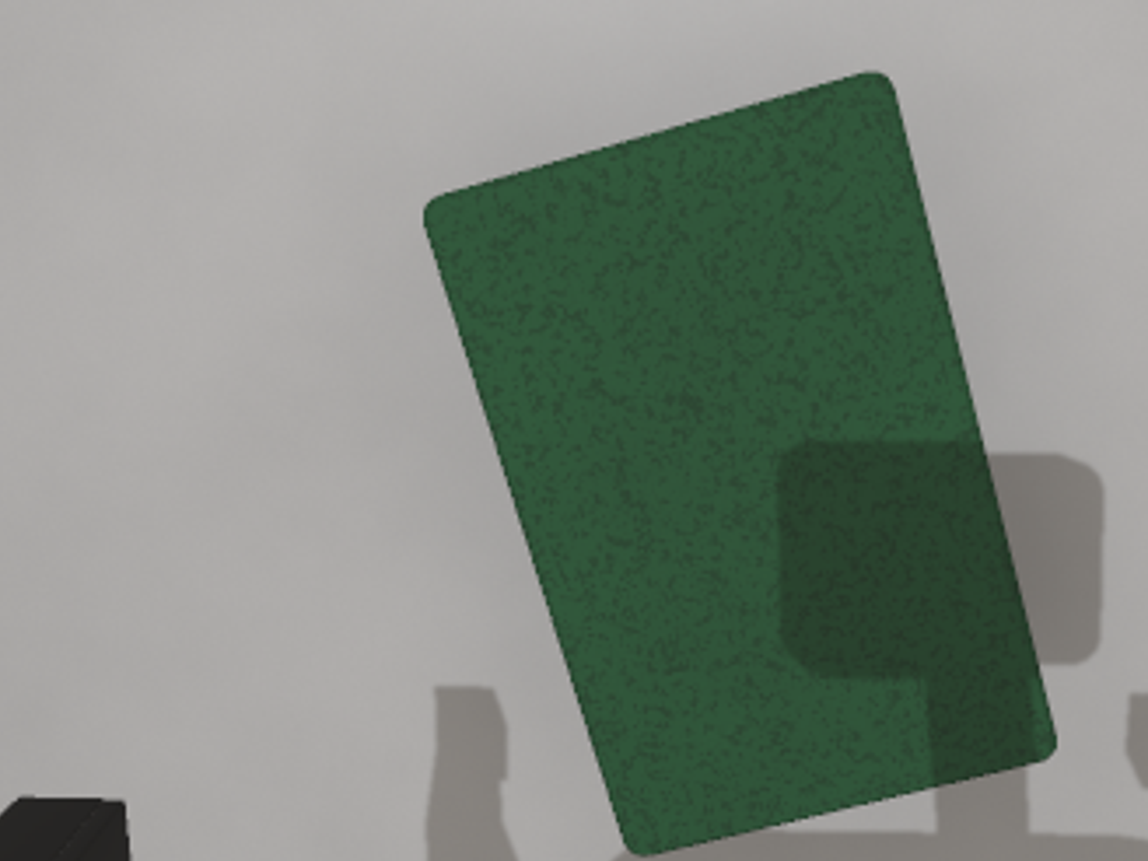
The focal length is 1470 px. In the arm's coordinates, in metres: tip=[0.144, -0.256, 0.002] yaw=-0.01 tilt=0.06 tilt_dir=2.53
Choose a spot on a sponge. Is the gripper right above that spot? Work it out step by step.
Sponge: at (747, 463)
Going straight down, the gripper lands at: (736, 557)
Gap right in the picture ≈ 0.001 m
Gap up in the picture ≈ 0.015 m
Picture right, in the arm's axes = (cos(yaw), sin(yaw)) = (cos(-0.01), sin(-0.01)) = (1.000, -0.010)
Picture up, in the arm's axes = (-sin(yaw), cos(yaw)) = (0.010, 1.000)
Move = gap right · picture right + gap up · picture up = 0.001 · (1.000, -0.010) + 0.015 · (0.010, 1.000) = (0.001, 0.015) m
Target = tip + move = (0.144, -0.256) + (0.001, 0.015) = (0.145, -0.241) m
Length of the move = √(0.001² + 0.015²) = 0.015 m
Lined up (within 0.02 m)? 0.015 < 0.02, so yes
